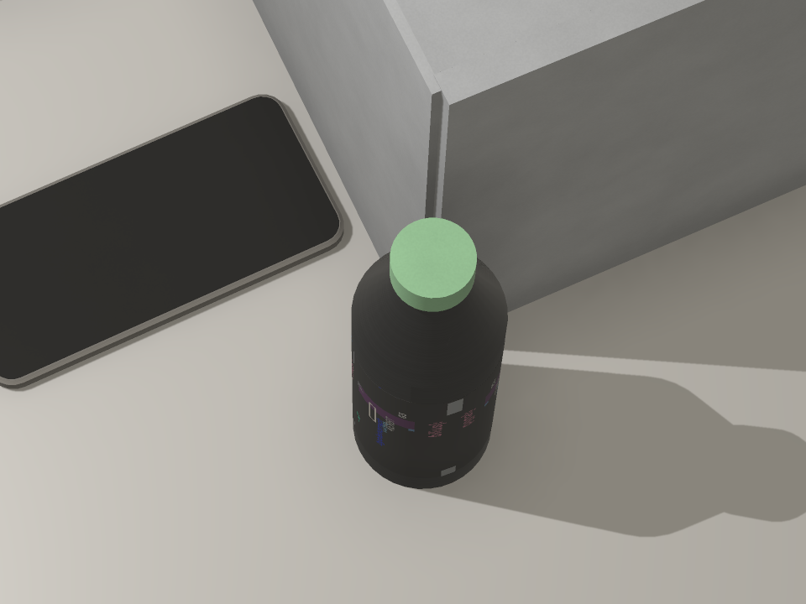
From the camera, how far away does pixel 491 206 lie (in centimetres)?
89.9

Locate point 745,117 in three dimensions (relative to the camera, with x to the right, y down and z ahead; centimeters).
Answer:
(13.2, -7.1, 93.4)

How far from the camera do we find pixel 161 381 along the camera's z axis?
3.294 ft

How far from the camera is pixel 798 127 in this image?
971 mm

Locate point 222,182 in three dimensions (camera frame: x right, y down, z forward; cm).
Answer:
(-7.7, -5.1, 102.8)

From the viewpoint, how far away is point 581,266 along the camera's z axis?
1.01m

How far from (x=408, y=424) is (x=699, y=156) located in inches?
6.24

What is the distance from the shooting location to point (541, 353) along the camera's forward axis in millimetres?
1011

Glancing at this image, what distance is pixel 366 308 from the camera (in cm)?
87.1

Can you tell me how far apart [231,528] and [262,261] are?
0.11 meters

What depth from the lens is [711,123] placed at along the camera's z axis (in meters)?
0.92

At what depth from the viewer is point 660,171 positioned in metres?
0.95

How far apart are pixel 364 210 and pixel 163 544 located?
6.40 inches

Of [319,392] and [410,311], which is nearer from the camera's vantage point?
[410,311]

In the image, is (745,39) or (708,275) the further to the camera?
(708,275)

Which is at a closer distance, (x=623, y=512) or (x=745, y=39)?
(x=745, y=39)

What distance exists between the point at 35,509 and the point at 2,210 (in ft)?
0.43
